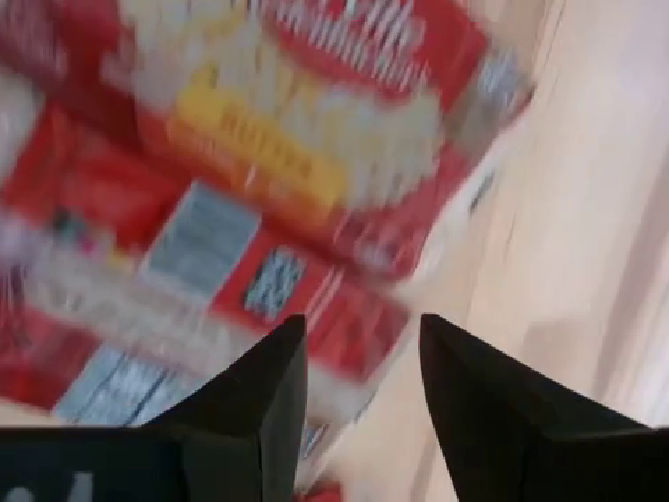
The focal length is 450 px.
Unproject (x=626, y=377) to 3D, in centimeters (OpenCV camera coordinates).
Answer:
(21.1, 9.1, 32.6)

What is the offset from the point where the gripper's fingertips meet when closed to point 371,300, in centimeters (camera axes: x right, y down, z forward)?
(0.7, 0.2, 8.3)

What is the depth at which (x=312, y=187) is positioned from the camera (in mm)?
161

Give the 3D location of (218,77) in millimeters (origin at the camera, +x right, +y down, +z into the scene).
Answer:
(-35, -53, 136)

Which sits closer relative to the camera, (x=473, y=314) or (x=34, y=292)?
(x=34, y=292)

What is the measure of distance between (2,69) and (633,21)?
0.836ft

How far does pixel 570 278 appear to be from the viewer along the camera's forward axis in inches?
10.23

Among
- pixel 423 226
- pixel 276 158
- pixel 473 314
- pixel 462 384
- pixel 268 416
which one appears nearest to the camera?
pixel 268 416

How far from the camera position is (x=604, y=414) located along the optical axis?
2.44 inches

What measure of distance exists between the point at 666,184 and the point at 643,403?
0.185 metres

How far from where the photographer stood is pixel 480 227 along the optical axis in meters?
0.218

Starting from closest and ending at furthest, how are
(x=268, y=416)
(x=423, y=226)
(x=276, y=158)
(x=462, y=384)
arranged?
(x=268, y=416) → (x=462, y=384) → (x=276, y=158) → (x=423, y=226)

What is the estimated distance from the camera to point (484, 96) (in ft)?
0.586

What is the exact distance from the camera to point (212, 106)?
0.454ft

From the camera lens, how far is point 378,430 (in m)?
0.238

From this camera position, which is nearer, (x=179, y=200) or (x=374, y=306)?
(x=179, y=200)

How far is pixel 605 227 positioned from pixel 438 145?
0.467 feet

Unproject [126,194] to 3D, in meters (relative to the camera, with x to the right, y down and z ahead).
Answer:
(-0.065, -0.017, 0.139)

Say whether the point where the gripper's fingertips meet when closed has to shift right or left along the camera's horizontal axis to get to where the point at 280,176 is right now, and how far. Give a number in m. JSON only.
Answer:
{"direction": "left", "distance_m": 0.027}

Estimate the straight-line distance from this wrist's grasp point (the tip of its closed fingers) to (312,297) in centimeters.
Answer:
7.1

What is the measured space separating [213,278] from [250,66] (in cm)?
7.2

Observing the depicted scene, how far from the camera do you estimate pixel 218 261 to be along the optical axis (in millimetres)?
158

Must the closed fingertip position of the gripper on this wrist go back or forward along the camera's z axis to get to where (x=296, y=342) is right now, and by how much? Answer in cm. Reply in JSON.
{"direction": "back", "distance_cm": 2.2}

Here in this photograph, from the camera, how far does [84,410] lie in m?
0.160

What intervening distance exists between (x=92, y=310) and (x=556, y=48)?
0.215 metres

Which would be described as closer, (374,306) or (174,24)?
(174,24)
